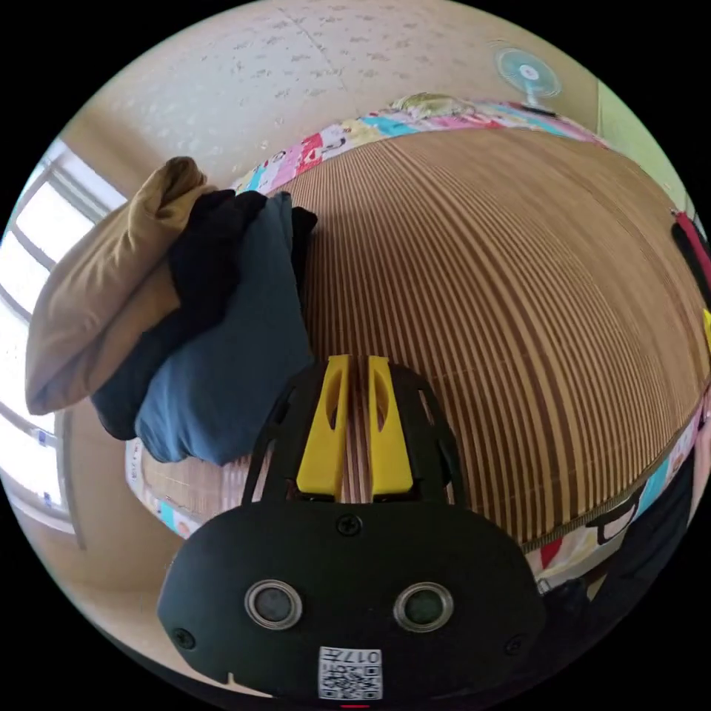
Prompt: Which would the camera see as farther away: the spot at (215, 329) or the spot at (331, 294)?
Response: The spot at (331, 294)

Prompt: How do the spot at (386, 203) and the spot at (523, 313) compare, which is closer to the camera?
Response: The spot at (523, 313)

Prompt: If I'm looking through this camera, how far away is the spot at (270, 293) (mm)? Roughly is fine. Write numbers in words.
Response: One hundred ninety-seven millimetres

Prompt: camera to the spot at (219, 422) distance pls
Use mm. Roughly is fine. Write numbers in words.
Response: One hundred sixty-three millimetres

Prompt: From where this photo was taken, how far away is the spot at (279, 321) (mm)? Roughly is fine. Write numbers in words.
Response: One hundred ninety-two millimetres

